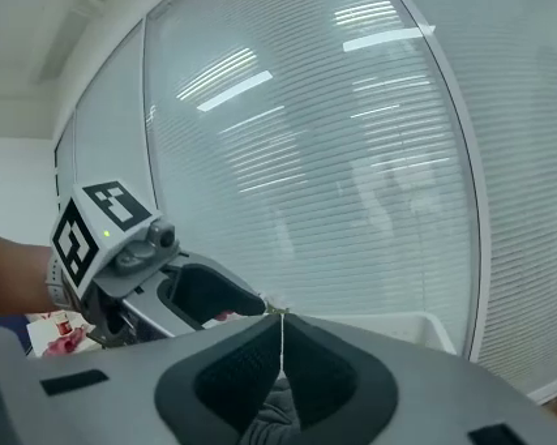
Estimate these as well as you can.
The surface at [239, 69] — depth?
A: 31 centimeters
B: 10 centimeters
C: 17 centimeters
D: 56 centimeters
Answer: D
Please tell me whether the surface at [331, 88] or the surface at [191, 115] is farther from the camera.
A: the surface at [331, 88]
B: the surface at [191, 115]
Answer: B
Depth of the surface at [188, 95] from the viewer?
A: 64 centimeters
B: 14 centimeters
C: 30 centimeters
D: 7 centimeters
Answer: A
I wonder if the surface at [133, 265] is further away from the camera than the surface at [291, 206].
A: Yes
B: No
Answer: B
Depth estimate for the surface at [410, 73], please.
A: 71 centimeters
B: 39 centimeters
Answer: B
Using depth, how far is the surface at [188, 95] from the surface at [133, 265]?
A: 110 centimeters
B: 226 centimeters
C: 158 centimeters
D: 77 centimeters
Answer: D
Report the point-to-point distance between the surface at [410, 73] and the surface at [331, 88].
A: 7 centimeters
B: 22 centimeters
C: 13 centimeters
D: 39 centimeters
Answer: B
